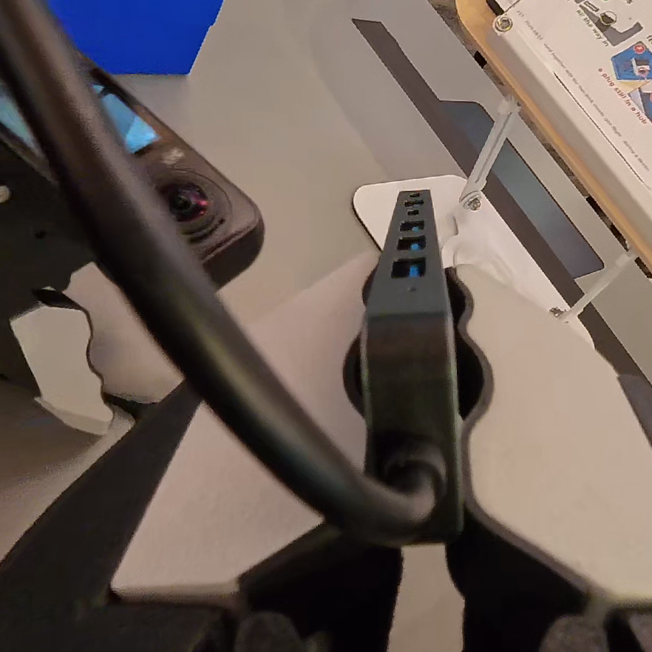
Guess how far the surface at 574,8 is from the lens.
About 38.1 cm from the camera.
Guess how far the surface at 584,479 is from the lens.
About 7.2 cm from the camera.
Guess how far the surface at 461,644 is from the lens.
About 32.6 cm from the camera.
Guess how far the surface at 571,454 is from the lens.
About 7.5 cm from the camera.
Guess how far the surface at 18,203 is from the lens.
About 21.7 cm from the camera.
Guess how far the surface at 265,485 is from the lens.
About 7.7 cm from the camera.
